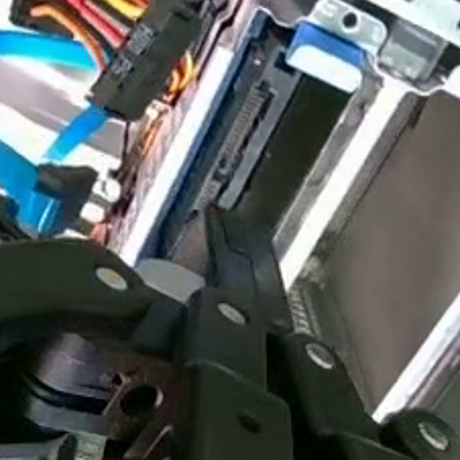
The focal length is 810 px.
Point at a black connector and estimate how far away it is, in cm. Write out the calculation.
Position in the image: (139, 74)
Edges: (113, 113), (185, 4)
Size in pixels = √((185 - 113)² + (113 - 4)²) = 131 px
True size ≈ 2.4 cm
Depth = focal length · true size / size in pixels = 810 · 2.4 / 131 = 14.8 cm
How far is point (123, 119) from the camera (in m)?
0.155
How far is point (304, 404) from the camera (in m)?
0.118
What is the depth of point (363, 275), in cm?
32.0
